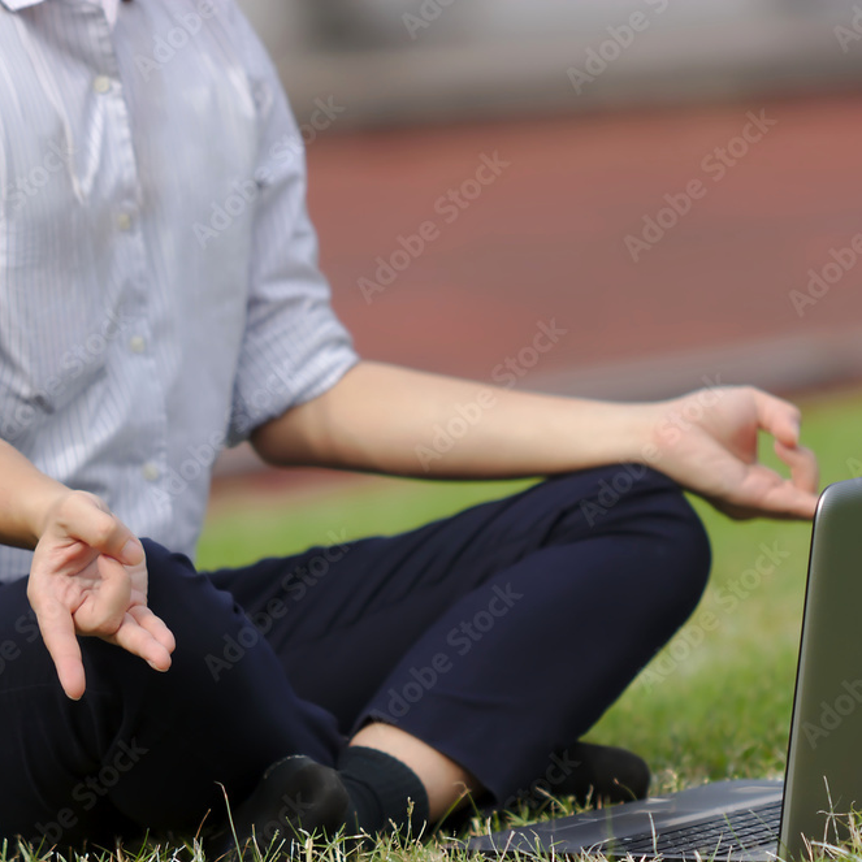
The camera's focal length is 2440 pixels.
**Question:** Give me the width of the black sock at <382, 793>, please.
**Answer:** approx. 9 centimetres

**Question:** The black sock at <382, 793> — depth?
**Answer:** approx. 187 centimetres

**Question:** How far do you reckon the black sock at <382, 793> is from the navy blue trousers at <248, 674>?
**Answer:** approx. 16 centimetres

